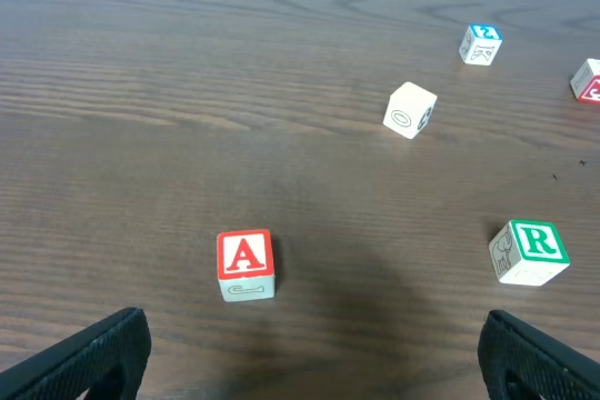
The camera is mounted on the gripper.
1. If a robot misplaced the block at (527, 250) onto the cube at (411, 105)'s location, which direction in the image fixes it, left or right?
right
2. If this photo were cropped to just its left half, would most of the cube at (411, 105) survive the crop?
no
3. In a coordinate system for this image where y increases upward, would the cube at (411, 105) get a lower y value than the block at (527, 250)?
no
